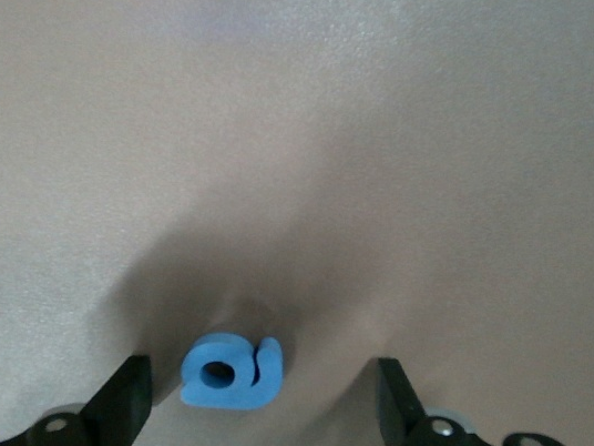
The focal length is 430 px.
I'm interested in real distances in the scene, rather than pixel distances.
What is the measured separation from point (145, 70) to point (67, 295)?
7.7 centimetres

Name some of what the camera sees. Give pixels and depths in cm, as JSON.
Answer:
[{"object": "blue round letter", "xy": [232, 371], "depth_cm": 14.6}]

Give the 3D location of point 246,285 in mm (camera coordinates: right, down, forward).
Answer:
(-17, 21, 141)

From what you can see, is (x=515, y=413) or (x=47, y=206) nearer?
(x=47, y=206)

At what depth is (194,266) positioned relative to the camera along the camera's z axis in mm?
139

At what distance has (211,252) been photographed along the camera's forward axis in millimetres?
139

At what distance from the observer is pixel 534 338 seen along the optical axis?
151 mm

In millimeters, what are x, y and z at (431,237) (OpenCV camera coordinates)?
(44, 5, 142)

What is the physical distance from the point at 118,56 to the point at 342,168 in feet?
0.248

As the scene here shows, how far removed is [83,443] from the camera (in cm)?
10.3

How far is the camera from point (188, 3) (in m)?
0.124

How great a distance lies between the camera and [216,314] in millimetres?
143

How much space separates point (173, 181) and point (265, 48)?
0.049m

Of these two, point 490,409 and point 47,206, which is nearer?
point 47,206

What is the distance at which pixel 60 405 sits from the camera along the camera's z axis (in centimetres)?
14.6

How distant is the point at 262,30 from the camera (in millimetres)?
127
